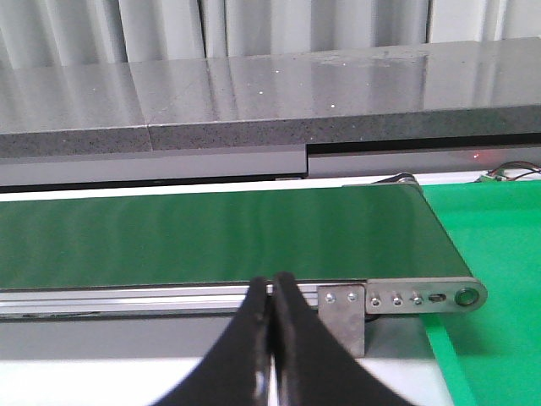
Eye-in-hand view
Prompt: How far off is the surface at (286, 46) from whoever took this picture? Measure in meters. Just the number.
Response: 1.165

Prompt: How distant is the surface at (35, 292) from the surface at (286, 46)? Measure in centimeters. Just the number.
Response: 100.8

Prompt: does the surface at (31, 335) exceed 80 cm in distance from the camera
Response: no

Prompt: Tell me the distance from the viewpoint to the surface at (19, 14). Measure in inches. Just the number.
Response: 45.2

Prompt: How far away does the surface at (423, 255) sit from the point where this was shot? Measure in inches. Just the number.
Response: 12.3

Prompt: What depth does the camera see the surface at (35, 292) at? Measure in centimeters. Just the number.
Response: 30.7

